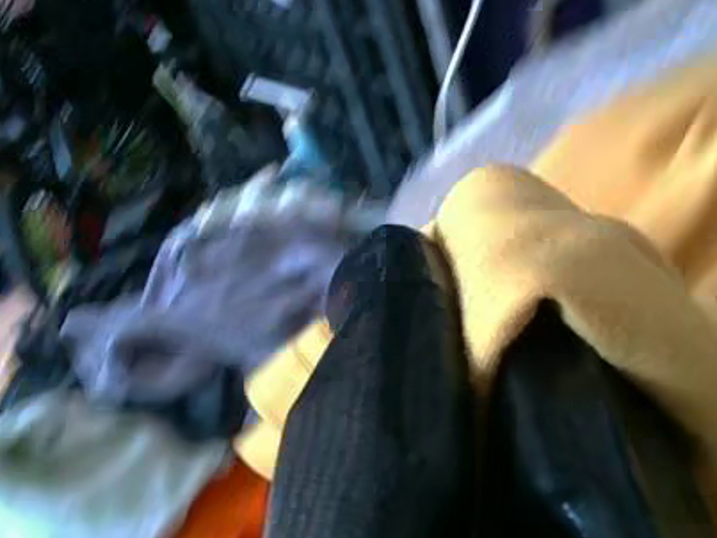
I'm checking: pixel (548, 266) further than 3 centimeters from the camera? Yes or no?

Yes

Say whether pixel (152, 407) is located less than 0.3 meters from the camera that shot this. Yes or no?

No

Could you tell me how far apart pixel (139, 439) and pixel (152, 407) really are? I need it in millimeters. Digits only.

24

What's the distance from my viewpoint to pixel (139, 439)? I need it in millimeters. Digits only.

466

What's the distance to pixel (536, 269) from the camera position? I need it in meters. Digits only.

0.065

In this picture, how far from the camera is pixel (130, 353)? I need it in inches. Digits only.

18.7

